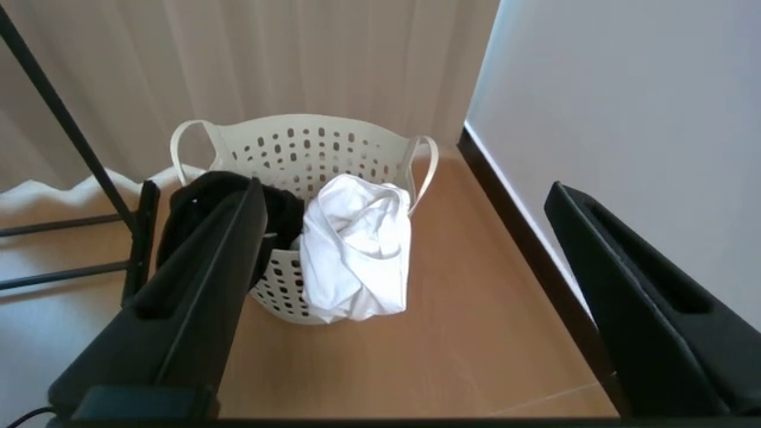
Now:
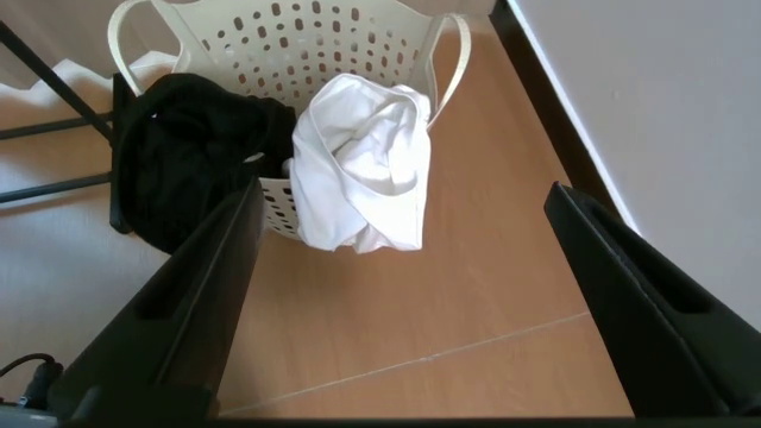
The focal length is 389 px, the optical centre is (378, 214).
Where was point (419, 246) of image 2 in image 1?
[404, 308]
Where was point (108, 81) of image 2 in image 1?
[138, 187]
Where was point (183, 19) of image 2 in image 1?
[222, 136]
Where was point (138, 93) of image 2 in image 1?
[185, 184]
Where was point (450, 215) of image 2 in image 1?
[431, 304]
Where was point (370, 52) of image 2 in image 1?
[362, 166]
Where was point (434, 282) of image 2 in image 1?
[418, 364]
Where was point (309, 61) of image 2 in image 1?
[312, 172]
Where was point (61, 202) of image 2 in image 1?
[75, 288]
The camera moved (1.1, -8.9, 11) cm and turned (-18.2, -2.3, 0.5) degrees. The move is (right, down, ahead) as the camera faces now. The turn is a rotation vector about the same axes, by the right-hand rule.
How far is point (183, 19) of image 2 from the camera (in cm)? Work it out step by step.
In image 1: (222, 136)
Lens distortion: small
With the camera's turn undone = (222, 136) rotated by (18.2, 2.3, -0.5) degrees = (221, -2)
Shift in x = 221 - 183 = 38 px
Pixels from centre = 221 - 378 = -157 px
Depth = (focal length * move right - pixels from centre * move ahead) / shift = (389 * 1.1 - (-157) * 11) / 38 = (427.9 - (-1727)) / 38 = 2154.9 / 38 = 56.7 cm
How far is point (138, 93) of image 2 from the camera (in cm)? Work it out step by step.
In image 1: (185, 184)
Lens distortion: small
With the camera's turn undone = (185, 184) rotated by (18.2, 2.3, -0.5) degrees = (189, 56)
Shift in x = 189 - 138 = 51 px
Pixels from centre = 189 - 378 = -189 px
Depth = (focal length * move right - pixels from centre * move ahead) / shift = (389 * 1.1 - (-189) * 11) / 51 = (427.9 - (-2079)) / 51 = 2506.9 / 51 = 49.2 cm
